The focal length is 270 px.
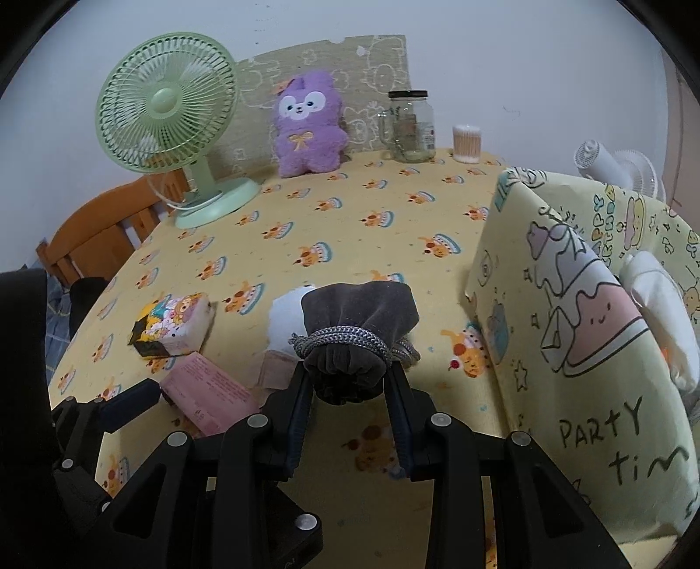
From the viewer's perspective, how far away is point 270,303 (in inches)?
8.40

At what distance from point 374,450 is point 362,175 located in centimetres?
40.6

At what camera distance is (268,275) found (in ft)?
0.797

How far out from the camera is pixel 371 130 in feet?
1.649

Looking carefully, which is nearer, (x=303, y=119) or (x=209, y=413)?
(x=209, y=413)

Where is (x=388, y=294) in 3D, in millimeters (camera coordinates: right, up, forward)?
(18, 3, 117)

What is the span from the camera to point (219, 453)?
0.213ft

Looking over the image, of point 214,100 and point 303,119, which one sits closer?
point 214,100

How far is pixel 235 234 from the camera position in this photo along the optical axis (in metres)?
0.324

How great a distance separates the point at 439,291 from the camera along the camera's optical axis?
0.196 m

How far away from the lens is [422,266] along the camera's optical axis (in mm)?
220

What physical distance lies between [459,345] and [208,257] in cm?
28.6

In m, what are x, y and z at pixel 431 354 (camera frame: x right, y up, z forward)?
(0.051, -0.033, 0.158)

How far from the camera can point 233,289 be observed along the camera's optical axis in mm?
237

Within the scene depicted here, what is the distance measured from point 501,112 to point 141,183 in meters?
0.912

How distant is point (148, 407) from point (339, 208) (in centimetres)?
29.3

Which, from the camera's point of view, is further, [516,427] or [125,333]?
[125,333]
